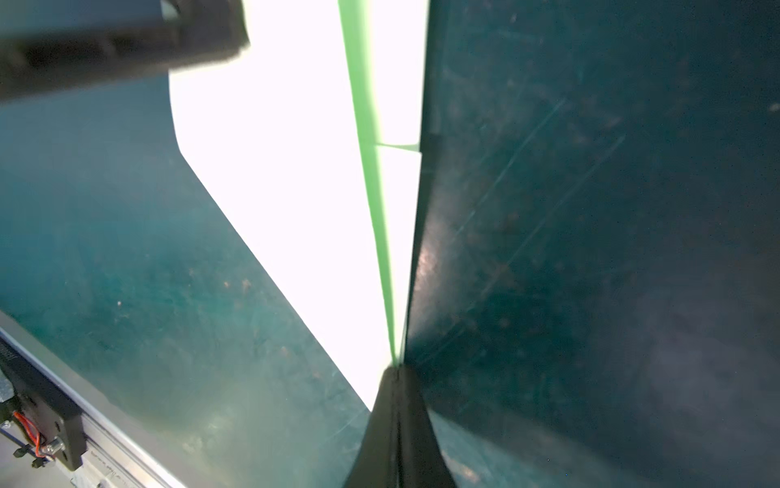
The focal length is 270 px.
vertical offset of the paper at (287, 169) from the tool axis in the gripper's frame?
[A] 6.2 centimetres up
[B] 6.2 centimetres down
[A]
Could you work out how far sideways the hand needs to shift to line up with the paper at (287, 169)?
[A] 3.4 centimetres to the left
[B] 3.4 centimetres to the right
[A]
